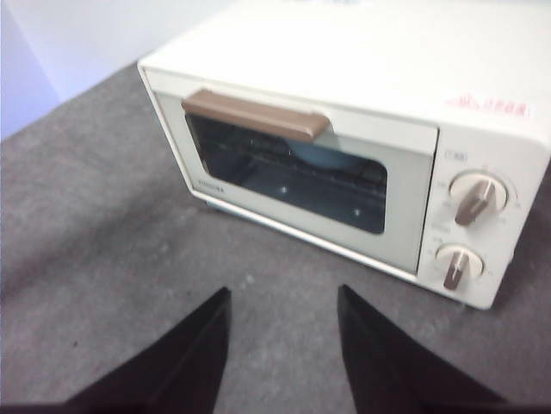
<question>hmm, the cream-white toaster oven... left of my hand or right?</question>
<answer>right</answer>
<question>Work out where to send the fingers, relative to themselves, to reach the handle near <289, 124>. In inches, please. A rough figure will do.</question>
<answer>0 inches to the right; 1 inch up; 8 inches forward</answer>
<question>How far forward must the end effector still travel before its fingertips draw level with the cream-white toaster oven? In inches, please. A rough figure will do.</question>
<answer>7 inches</answer>
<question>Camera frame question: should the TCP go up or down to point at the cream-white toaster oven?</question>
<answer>up</answer>
